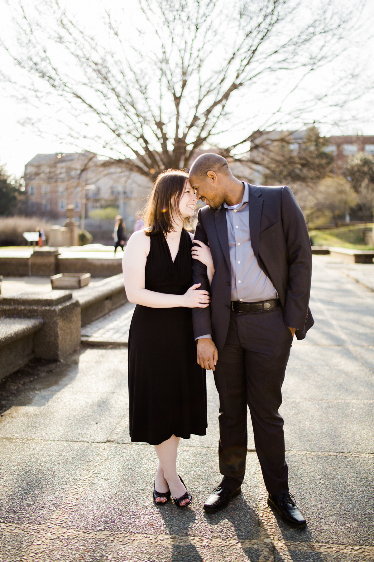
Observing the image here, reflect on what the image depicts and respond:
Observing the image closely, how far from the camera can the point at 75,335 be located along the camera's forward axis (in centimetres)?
554

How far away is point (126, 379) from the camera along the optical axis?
4.55 meters

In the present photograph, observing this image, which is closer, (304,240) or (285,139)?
(304,240)

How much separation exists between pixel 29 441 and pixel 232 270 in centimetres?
210

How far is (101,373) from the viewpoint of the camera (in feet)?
15.4

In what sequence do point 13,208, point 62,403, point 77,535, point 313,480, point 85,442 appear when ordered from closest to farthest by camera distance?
point 77,535 < point 313,480 < point 85,442 < point 62,403 < point 13,208

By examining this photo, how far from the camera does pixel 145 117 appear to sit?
11789 millimetres

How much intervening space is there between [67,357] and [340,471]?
11.7ft

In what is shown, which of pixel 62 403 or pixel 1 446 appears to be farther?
pixel 62 403

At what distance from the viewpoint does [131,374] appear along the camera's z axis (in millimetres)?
2475

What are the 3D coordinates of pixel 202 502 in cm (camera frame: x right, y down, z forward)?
(9, 134, 247)

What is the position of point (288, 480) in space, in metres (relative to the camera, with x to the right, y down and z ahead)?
(0.65, 1.28, 2.64)

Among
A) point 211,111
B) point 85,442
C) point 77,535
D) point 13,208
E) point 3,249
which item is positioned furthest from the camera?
point 13,208

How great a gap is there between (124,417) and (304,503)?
1733 mm

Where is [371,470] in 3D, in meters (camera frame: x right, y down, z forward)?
(1.24, 1.28, 2.75)

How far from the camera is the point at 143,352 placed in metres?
2.41

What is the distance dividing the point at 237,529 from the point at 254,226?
5.48 ft

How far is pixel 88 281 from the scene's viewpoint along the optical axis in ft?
36.1

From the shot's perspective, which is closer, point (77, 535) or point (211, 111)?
point (77, 535)

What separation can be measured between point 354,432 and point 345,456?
43 cm

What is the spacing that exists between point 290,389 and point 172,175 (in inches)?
111

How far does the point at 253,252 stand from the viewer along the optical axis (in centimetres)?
236

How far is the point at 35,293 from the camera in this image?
5305 mm
